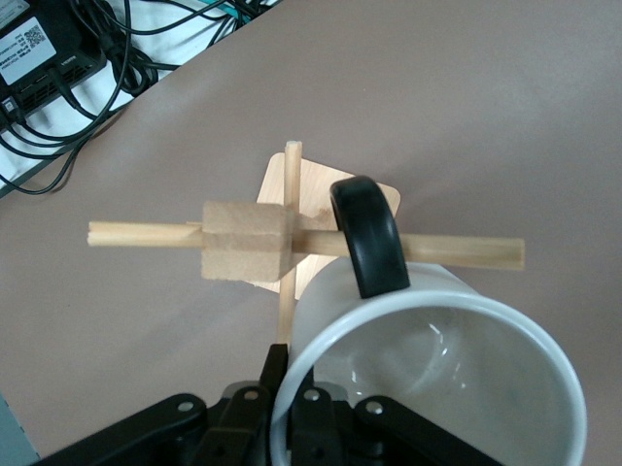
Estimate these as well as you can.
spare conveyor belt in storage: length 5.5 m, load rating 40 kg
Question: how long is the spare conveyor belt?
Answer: 5.5 m

Question: which one closer to camera, the spot at (604, 355) or the rack peg seen at (466, 251)?
Answer: The rack peg seen at (466, 251)

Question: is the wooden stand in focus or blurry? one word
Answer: Focused

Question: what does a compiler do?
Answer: It translates source code into a lower-level form, such as machine code, that a computer can run.

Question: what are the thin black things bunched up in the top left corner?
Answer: Cables

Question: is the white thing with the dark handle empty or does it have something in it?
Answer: It looks empty.

